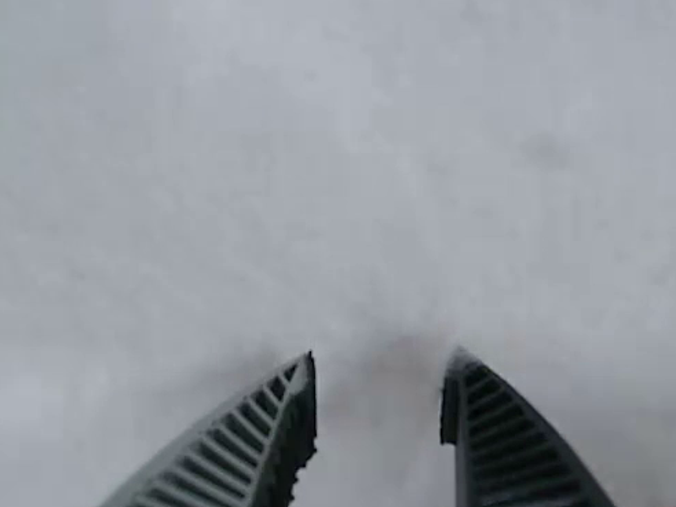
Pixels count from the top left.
What's the distance from my viewpoint to the point at 551,247?
Answer: roughly 4.2 inches
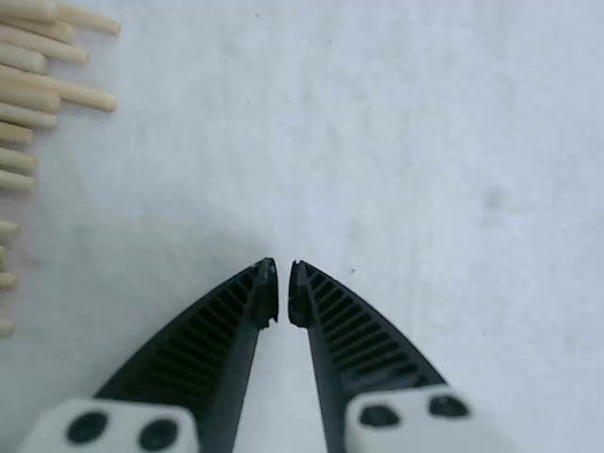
What's the distance from my viewpoint to the point at 565,183?
Answer: roughly 6.2 inches
